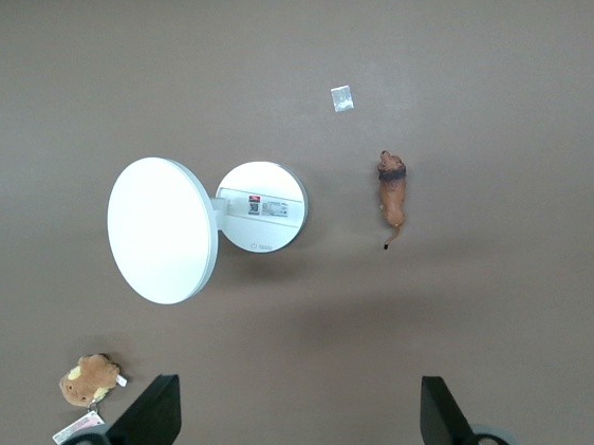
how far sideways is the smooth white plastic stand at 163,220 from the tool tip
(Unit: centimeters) 11.8cm left, roughly.
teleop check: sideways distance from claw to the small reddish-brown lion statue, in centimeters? Looks like 8.3cm right.
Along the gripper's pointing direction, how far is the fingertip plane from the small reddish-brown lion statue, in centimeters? The small reddish-brown lion statue is 31.5cm ahead.
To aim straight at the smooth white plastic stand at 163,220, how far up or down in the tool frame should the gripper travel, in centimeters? Moving 5.7cm up aligns it.
